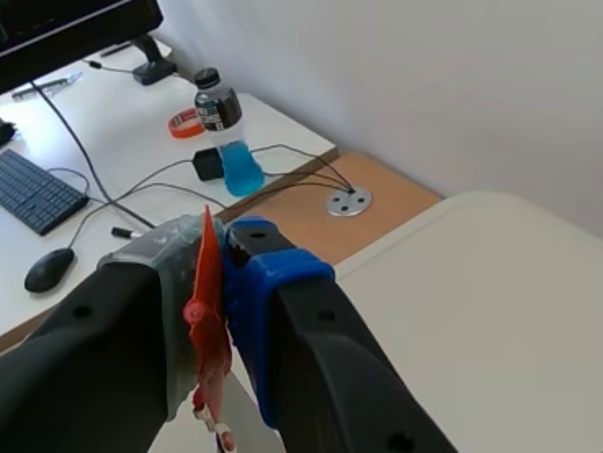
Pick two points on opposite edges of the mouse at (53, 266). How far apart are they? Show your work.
Real span ≈ 9.7 cm
Edge pixels: (30, 291), (71, 249)
Span in pixels = √((71 − 30)² + (291 − 249)²) = 59 px
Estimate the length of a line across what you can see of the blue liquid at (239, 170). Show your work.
Real span ≈ 9.2 cm
Edge pixels: (227, 146), (251, 193)
Span in pixels = √((251 − 227)² + (193 − 146)²) = 53 px
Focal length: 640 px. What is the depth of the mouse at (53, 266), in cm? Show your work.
Depth = focal length × real span / span in pixels = 640 × 9.7 / 59 = 105.2 cm
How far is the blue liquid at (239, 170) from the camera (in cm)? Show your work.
Depth = focal length × real span / span in pixels = 640 × 9.2 / 53 = 111.1 cm
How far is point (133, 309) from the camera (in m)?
0.096
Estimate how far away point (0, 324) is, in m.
1.014
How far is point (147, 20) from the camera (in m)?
1.404
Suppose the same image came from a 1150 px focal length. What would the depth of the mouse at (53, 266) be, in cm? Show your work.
Depth = focal length × real span / span in pixels = 1150 × 9.7 / 59 = 189.1 cm
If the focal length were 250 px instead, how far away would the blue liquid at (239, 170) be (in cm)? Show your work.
Depth = focal length × real span / span in pixels = 250 × 9.2 / 53 = 43.4 cm
